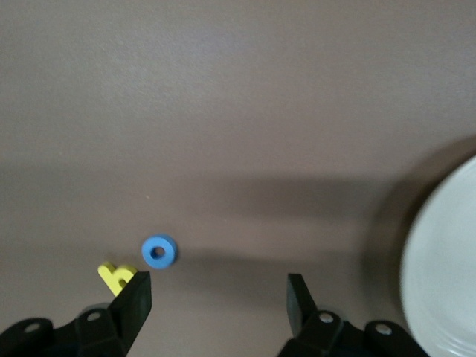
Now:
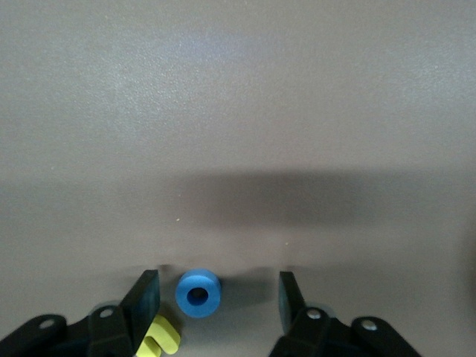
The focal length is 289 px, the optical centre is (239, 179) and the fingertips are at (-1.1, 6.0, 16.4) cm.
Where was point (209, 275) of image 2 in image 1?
[168, 239]
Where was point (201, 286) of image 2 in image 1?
[161, 246]
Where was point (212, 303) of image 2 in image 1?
[167, 259]
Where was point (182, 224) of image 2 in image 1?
[151, 200]
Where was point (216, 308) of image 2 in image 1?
[170, 263]
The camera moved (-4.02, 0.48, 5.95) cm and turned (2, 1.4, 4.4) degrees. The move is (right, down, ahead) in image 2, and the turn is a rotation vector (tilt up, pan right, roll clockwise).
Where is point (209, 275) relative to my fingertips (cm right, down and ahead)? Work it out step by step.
Same point in image 1: (168, 239)
Lens distortion: small
Without the rotation = (168, 239) rotated by (-2, -1.4, -4.4) degrees = (165, 256)
Shift in x = 165 - 209 = -44 px
Pixels from centre = 165 - 239 = -74 px
Depth = (focal length · move right - pixels from centre · move ahead) / shift = (289 · (-4.02) - (-74) · 5.95) / (-44) = (-1161.78 - (-440.3)) / (-44) = -721.48 / (-44) = 16.4 cm
Right of the camera = (x - centre x) · depth / focal length = (209 - 239) · 16.4 / 289 = -1.7 cm
Down from the camera = (y - centre y) · depth / focal length = (275 - 179) · 16.4 / 289 = 5.4 cm
From the fingertips = (right, down, depth) - fingertips = (-1.7, 5.4, 16.4) - (-1.1, 6.0, 16.4) = (-0.6, -0.6, 0.0) cm
Between the fingers? yes
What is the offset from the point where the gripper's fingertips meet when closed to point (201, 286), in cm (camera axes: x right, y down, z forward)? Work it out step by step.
Same point in image 1: (161, 246)
Lens distortion: small
Without the rotation = (161, 246) rotated by (-2, -1.4, -4.4) degrees = (158, 263)
Shift in x = 158 - 201 = -43 px
Pixels from centre = 158 - 239 = -81 px
Depth = (focal length · move right - pixels from centre · move ahead) / shift = (289 · (-4.02) - (-81) · 5.95) / (-43) = (-1161.78 - (-481.95)) / (-43) = -679.83 / (-43) = 15.8 cm
Right of the camera = (x - centre x) · depth / focal length = (201 - 239) · 15.8 / 289 = -2.1 cm
Down from the camera = (y - centre y) · depth / focal length = (286 - 179) · 15.8 / 289 = 5.8 cm
From the fingertips = (right, down, depth) - fingertips = (-2.1, 5.8, 15.8) - (-1.1, 6.0, 16.4) = (-1.0, -0.2, -0.6) cm
Between the fingers? yes
